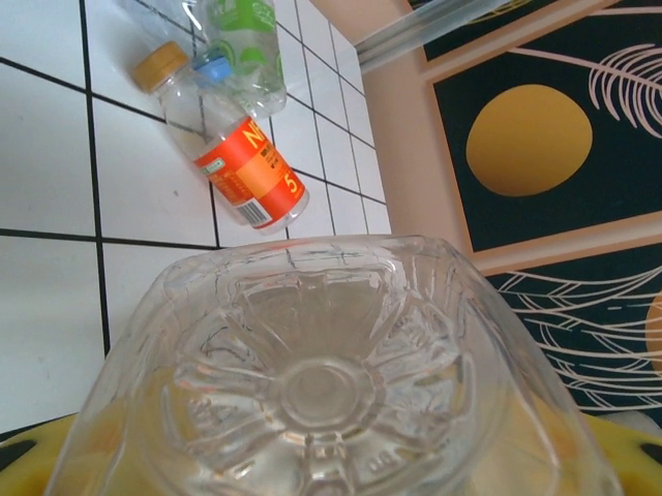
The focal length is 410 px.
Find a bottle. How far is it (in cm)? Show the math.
Location: (210, 126)
Endpoints: (146, 57), (294, 219)
Size in pixels = sqrt((294 - 146)^2 + (219 - 57)^2) = 219 px
Actual size: about 15.6 cm
Distance from the camera = focal length * actual size / size in pixels = 410 * 15.6 / 219 = 29.2 cm
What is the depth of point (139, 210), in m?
0.280
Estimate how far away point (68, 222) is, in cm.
23.8
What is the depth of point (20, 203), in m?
0.218
